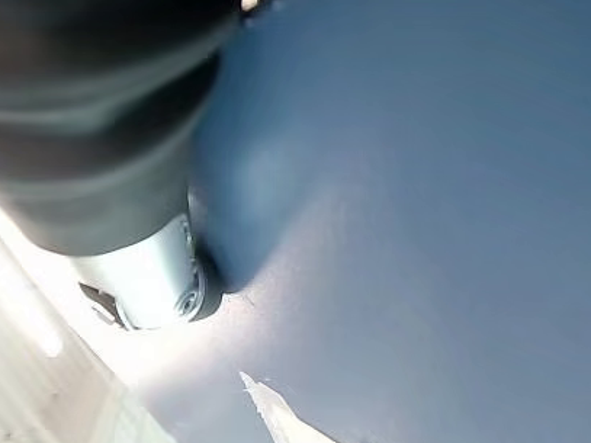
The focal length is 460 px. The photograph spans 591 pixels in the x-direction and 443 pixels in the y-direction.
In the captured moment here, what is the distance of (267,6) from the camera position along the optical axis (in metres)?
0.070

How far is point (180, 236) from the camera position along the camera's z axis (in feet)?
0.358

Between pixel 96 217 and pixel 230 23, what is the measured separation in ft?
0.139

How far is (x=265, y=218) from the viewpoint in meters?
0.098

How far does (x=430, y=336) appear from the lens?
8.0cm

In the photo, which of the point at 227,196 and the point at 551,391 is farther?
the point at 227,196

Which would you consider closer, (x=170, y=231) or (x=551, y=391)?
(x=551, y=391)

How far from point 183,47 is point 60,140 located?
0.023 m

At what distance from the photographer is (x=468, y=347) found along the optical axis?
0.249 feet

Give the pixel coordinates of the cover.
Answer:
(532,164)

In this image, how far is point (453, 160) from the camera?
0.062 metres

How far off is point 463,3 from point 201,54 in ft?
0.117

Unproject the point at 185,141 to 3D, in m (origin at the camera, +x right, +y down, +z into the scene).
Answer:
(-0.020, -0.015, 0.084)

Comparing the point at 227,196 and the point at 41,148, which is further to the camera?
the point at 227,196

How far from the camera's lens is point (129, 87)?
65 mm

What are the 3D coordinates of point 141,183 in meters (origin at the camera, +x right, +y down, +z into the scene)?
(-0.028, -0.007, 0.082)

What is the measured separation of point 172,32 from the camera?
0.205ft

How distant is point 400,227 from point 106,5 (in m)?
0.051
